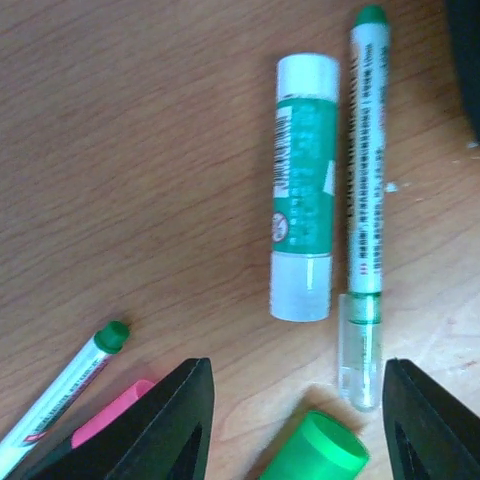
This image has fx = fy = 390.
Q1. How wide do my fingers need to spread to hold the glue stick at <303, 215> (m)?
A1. 0.019 meters.

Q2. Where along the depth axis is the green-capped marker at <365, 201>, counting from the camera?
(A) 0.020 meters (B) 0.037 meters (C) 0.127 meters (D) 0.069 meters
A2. C

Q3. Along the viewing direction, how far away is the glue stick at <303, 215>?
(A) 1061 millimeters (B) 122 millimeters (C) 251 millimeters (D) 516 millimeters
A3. B

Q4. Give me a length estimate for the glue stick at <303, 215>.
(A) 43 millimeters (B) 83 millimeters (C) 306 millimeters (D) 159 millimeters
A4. B

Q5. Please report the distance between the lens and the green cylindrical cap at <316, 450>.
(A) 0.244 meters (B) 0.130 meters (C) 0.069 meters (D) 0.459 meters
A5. B

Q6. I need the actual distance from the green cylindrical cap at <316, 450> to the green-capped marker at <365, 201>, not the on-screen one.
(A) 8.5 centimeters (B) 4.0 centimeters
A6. A

